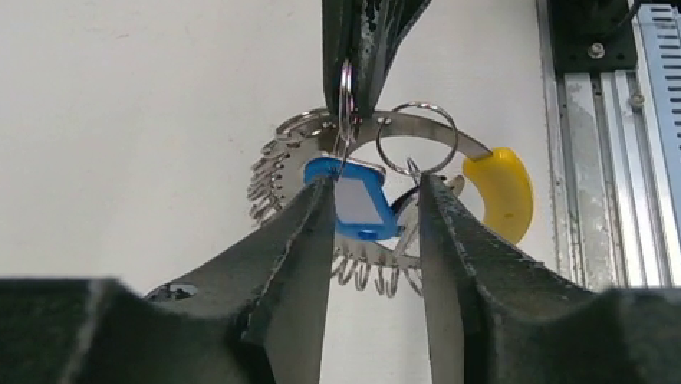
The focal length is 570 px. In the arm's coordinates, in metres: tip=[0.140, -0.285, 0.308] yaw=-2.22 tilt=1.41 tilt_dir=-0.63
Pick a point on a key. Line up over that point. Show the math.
Key: at (361, 203)
Where the gripper would land: (437, 350)
Gap right in the picture ≈ -0.009 m
Gap up in the picture ≈ 0.005 m
Picture right, in the arm's axes = (cos(yaw), sin(yaw)) = (cos(-2.22), sin(-2.22)) = (-0.605, -0.797)
Picture up, in the arm's axes = (-sin(yaw), cos(yaw)) = (0.797, -0.605)
Move = gap right × picture right + gap up × picture up = -0.009 × (-0.605, -0.797) + 0.005 × (0.797, -0.605) = (0.009, 0.004) m
Target = tip + move = (0.140, -0.285) + (0.009, 0.004) = (0.149, -0.281) m
Length of the move = √(0.009² + 0.004²) = 0.010 m
Already lined up (within 0.02 m)? 0.010 < 0.02, so yes
